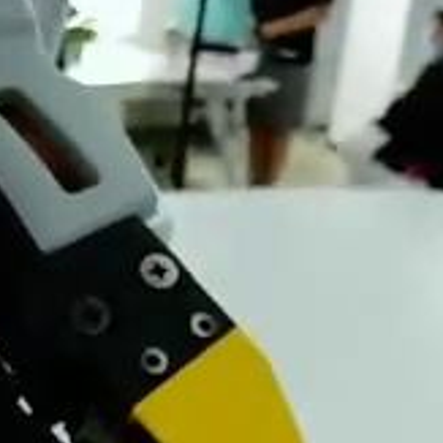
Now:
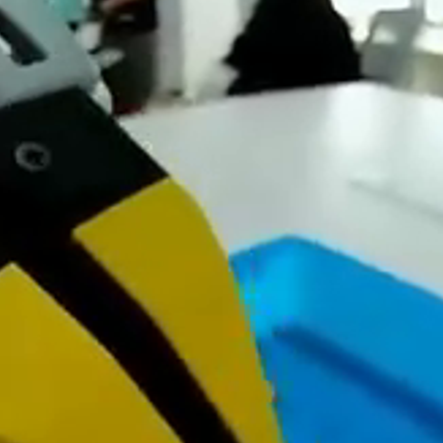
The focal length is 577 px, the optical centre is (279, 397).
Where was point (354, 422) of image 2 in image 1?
out of view
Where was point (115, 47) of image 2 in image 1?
[271, 77]
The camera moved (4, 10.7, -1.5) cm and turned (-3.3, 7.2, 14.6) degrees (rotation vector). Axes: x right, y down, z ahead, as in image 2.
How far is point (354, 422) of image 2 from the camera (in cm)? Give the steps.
In image 1: out of view, so can't triangulate
Depth by eye ~ 26.4 cm
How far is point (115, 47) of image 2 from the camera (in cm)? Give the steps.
In image 1: (271, 77)
Lens distortion: too large to triangulate
Depth by eye ~ 195.0 cm
